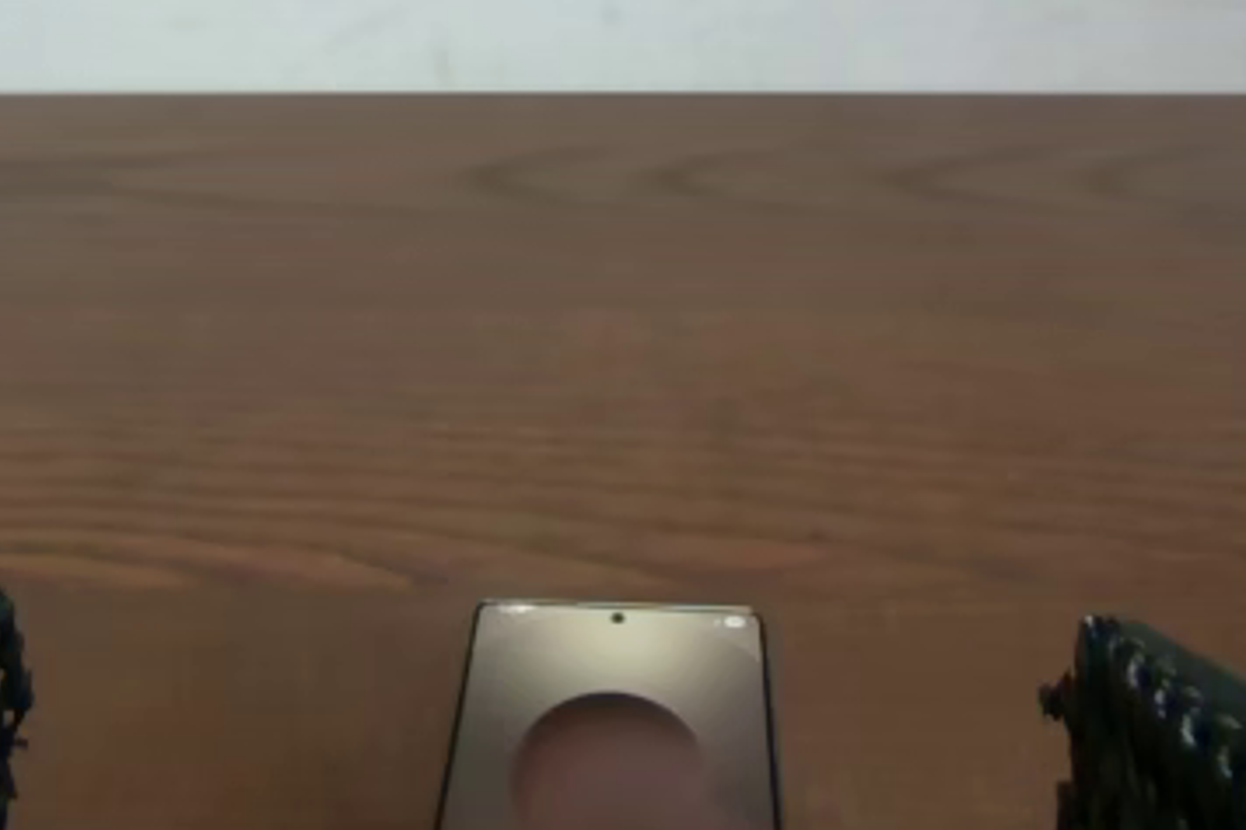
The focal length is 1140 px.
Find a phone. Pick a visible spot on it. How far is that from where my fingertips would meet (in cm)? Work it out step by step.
Where the fingertips would meet: pixel (557, 677), depth ≈ 9.5 cm
Phone: pixel (610, 775), depth ≈ 26.9 cm
Forward = object depth - fingertip depth = 26.9 - 9.5 = 17.4 cm
Right of the fingertips ≈ 1.1 cm
Down from the fingertips ≈ 8.5 cm
Distance = √(forward² + right² + down²) = √(17.4² + 1.1² + 8.5²) = 19.4 cm
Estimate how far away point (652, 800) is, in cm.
26.4
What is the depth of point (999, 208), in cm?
50.1
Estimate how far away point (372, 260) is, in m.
0.46
